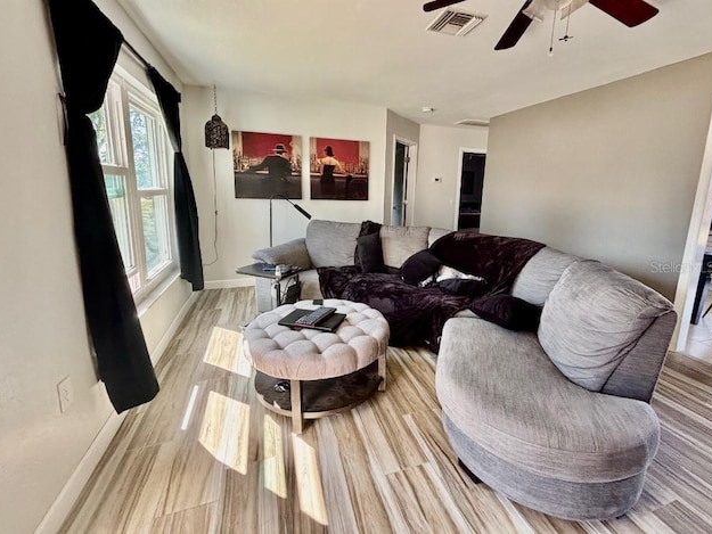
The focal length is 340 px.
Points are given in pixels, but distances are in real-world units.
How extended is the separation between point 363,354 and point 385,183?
11.9 feet

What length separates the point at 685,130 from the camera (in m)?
2.82

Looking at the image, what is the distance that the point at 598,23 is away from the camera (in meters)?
2.26

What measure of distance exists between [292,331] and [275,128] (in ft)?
10.4

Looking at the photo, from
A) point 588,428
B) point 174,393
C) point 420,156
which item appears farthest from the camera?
point 420,156

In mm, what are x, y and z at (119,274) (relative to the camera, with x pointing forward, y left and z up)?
(1672, 1177, -39)

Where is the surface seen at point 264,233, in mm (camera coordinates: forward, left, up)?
(4431, 1196, 433)

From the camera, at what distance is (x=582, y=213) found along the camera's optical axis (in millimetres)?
3698

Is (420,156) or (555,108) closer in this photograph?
(555,108)

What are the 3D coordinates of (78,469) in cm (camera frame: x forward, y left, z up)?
(142, 117, -85)

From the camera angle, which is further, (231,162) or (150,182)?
(231,162)

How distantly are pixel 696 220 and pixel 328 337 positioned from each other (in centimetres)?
310

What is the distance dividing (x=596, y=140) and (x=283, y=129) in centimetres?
351

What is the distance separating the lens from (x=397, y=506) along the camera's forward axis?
139 cm

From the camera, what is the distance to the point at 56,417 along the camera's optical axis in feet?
4.30

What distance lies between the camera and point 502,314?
6.76 ft

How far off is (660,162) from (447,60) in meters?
2.06

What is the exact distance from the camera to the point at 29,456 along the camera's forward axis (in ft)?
3.75

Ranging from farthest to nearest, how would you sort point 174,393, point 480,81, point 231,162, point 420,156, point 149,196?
1. point 420,156
2. point 231,162
3. point 480,81
4. point 149,196
5. point 174,393

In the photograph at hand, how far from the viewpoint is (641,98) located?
3.11 metres

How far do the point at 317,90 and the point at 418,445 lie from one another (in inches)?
149

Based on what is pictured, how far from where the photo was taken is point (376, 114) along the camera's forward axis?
467 cm

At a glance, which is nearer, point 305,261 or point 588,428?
point 588,428
